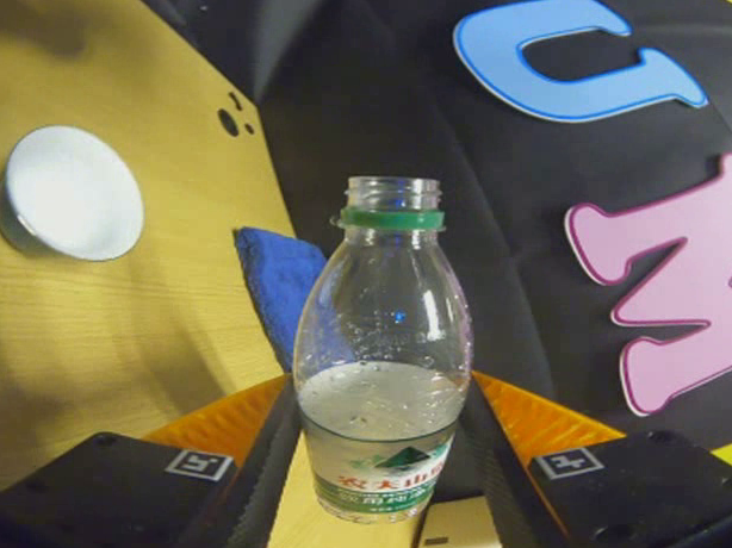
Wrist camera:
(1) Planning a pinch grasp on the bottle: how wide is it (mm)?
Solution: Approx. 58 millimeters
